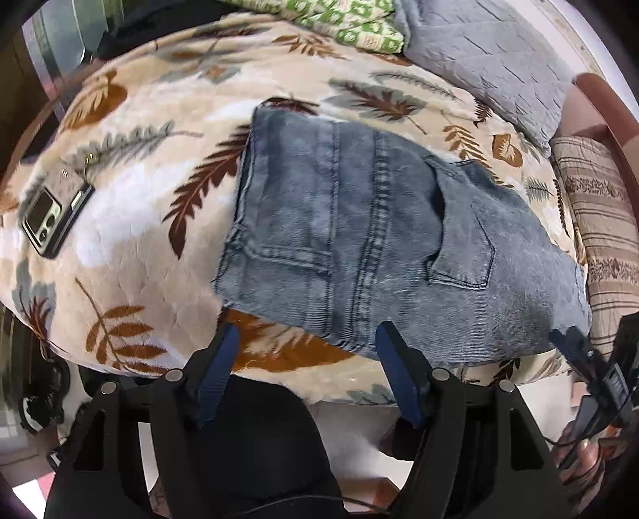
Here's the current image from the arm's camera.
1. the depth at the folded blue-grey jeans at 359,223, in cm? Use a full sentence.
The camera sees the folded blue-grey jeans at 359,223 at a depth of 17.2 centimeters.
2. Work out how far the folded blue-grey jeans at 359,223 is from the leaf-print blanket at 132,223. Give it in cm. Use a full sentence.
A straight line from the folded blue-grey jeans at 359,223 to the leaf-print blanket at 132,223 would be 18.2 centimeters long.
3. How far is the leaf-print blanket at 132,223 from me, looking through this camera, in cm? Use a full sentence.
The estimated depth of the leaf-print blanket at 132,223 from the camera is 16.5 centimeters.
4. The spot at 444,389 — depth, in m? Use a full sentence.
From the viewpoint of this photo, the spot at 444,389 is 0.063 meters away.
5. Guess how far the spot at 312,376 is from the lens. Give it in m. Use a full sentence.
The depth of the spot at 312,376 is 0.178 meters.
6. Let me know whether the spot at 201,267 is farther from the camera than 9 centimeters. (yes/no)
yes
